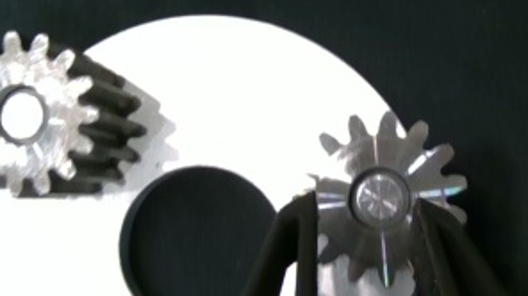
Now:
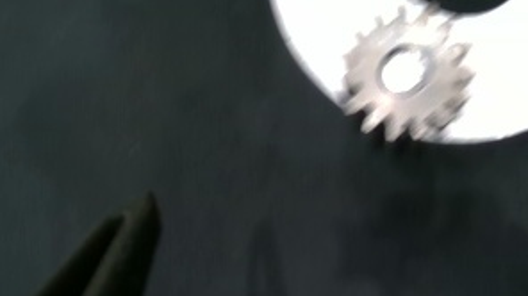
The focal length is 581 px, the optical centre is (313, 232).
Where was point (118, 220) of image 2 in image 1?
on the gripper
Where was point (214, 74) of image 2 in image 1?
out of view
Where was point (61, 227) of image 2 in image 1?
out of view
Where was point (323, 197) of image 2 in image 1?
out of view
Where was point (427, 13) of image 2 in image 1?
out of view
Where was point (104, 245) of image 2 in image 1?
on the gripper
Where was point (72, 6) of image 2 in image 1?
out of view
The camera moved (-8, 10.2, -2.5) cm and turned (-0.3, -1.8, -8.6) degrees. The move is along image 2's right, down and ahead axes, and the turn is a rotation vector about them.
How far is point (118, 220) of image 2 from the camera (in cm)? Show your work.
Same point in image 1: it moves with the camera, so can't triangulate
Depth ≈ 11.2 cm
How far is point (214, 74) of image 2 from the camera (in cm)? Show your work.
Same point in image 1: out of view, so can't triangulate
Depth ≈ 22.5 cm
